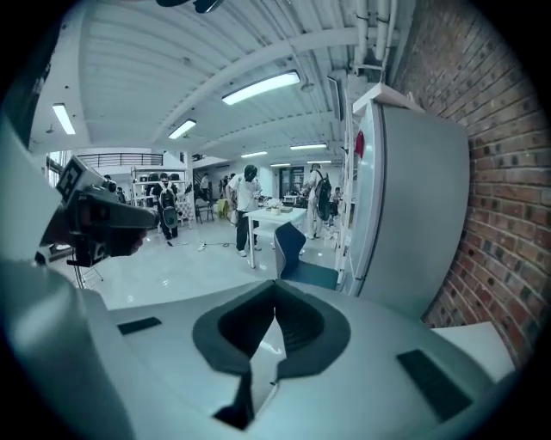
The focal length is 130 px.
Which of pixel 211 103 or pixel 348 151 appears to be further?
pixel 211 103

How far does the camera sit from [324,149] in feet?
12.931

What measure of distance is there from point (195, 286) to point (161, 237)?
7.373 feet

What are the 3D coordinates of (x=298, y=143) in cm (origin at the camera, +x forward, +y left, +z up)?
(395.8, -73.5, 250.7)

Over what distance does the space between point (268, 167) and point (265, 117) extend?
1.669 metres

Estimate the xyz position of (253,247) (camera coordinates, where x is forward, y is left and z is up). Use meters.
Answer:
(1.658, 0.297, -0.392)

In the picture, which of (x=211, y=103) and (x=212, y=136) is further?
(x=212, y=136)

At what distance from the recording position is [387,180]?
1.401 ft

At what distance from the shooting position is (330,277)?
940 mm

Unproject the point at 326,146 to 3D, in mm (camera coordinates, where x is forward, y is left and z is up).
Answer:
(3610, -1573, 2235)

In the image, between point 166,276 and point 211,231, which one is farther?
point 211,231

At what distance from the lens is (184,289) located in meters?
1.207

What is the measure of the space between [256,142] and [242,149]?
0.569 metres

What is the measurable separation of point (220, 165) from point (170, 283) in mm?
4013

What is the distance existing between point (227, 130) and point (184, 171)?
2.211 meters

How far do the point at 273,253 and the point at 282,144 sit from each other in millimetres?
3549

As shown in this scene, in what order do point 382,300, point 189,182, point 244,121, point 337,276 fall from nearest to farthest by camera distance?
1. point 382,300
2. point 337,276
3. point 244,121
4. point 189,182

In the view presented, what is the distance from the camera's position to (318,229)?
2801 millimetres

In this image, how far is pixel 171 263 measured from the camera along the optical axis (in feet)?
5.408

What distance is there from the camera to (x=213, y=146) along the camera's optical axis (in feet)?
12.409

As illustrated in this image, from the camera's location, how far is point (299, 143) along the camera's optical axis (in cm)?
396.3

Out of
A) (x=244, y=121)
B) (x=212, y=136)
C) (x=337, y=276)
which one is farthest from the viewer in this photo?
(x=212, y=136)

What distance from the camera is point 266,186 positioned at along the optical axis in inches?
164.98
